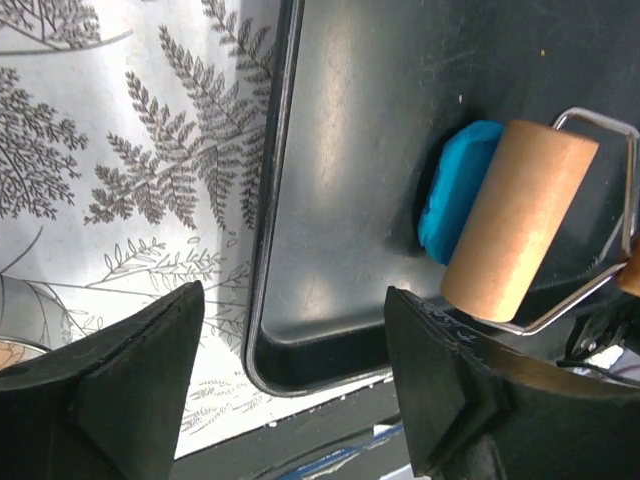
Is the spot at pixel (x=588, y=57) more remote from the camera than the spot at pixel (x=98, y=357)?
[a] Yes
[b] No
-> [a]
What's the distance from my viewpoint to the spot at pixel (x=408, y=94)?
[a] 19.4 cm
[b] 39.5 cm
[c] 9.6 cm
[d] 80.2 cm
-> [a]
Judging by depth only, is the spot at pixel (x=246, y=153) nearer to the viewer than the spot at pixel (x=126, y=453)?
[a] No
[b] Yes
-> [a]
I'd like the distance from the camera to the spot at pixel (x=328, y=112).
[a] 38.6 cm
[b] 17.8 cm
-> [b]
Tell me how far into the scene the spot at pixel (x=548, y=368) sits, measured from the camera.
[a] 15.5 cm
[b] 8.3 cm
-> [b]
